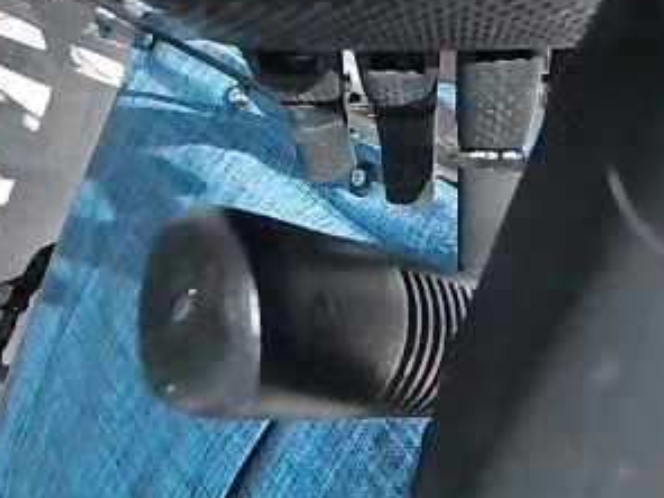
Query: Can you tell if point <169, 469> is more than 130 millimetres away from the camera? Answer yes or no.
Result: Yes
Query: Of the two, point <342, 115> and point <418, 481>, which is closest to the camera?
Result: Point <418, 481>
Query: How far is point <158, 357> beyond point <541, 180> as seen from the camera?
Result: About 23 millimetres
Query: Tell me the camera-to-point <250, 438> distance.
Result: About 260 millimetres
